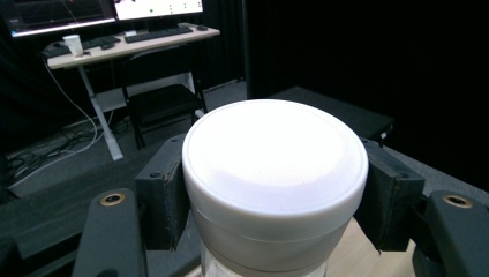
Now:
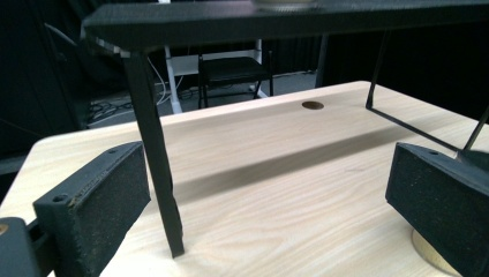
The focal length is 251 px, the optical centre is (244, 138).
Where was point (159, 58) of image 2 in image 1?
[82, 95]
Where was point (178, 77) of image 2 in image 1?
[107, 113]
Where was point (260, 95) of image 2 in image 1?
[197, 114]
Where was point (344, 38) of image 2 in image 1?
[265, 60]
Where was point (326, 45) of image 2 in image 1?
[251, 69]
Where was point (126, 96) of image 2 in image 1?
[51, 141]
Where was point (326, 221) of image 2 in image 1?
out of view
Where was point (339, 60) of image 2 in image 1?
[265, 79]
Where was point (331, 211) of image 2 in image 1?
out of view
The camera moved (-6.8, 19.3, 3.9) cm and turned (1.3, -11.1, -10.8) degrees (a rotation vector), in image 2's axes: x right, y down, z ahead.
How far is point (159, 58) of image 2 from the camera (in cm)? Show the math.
Same point in image 1: (82, 95)
Lens distortion: small
Corrected for the turn = (82, 95) rotated by (-1.3, 11.1, 10.8) degrees = (153, 82)
Shift in y = 82 - 58 = 24 px
Pixels from centre = 82 - 138 = -56 px
Depth = (focal length × move down - pixels from centre × move ahead) / shift = (251 × 19.3 - (-56) × 3.9) / 24 = (4844.3 - (-218.4)) / 24 = 5062.7 / 24 = 210.9 cm
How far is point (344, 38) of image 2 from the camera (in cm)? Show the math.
Same point in image 1: (265, 60)
Lens distortion: small
Corrected for the turn = (265, 60) rotated by (-1.3, 11.1, 10.8) degrees = (329, 73)
Shift in y = 73 - 38 = 35 px
Pixels from centre = 73 - 138 = -65 px
Depth = (focal length × move down - pixels from centre × move ahead) / shift = (251 × 19.3 - (-65) × 3.9) / 35 = (4844.3 - (-253.5)) / 35 = 5097.8 / 35 = 145.7 cm
